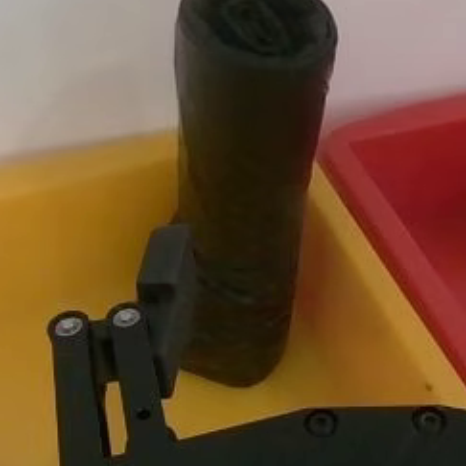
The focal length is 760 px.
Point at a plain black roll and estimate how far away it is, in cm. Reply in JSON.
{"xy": [254, 33], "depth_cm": 20.5}
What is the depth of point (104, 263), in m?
0.314
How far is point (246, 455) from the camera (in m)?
0.115
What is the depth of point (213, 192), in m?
0.230
